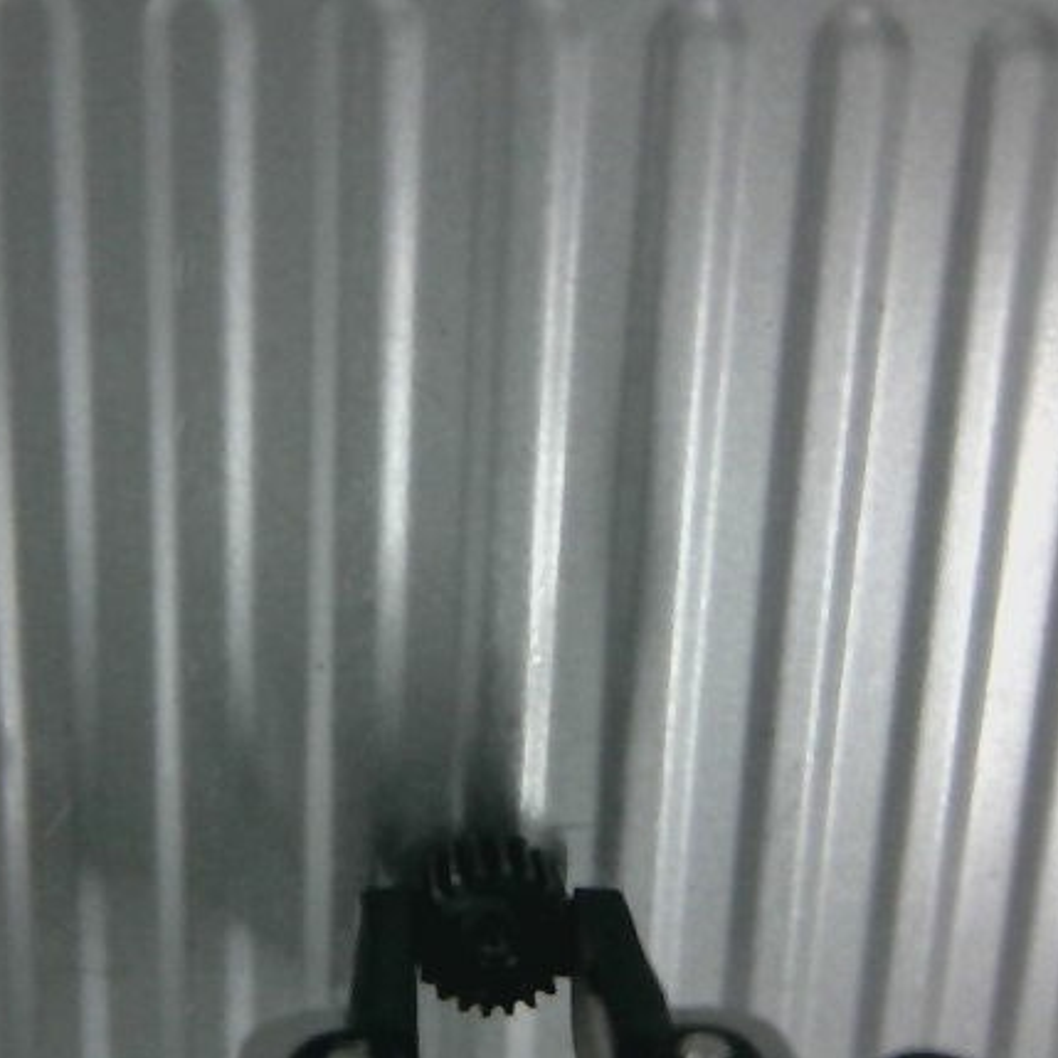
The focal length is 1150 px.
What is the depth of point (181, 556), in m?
0.148
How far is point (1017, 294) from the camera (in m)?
0.146
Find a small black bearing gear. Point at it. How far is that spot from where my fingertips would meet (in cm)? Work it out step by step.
Where the fingertips would meet: at (491, 963), depth ≈ 16.0 cm
Small black bearing gear: at (496, 926), depth ≈ 14.8 cm
Ahead = object depth − fingertip depth = 14.8 − 16.0 = -1.2 cm
Right of the fingertips ≈ 0.0 cm
Down from the fingertips ≈ -0.9 cm
Distance = √(ahead² + right² + down²) = √((-1.2)² + 0.0² + (-0.9)²) = 1.5 cm
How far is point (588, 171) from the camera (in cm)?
14.1
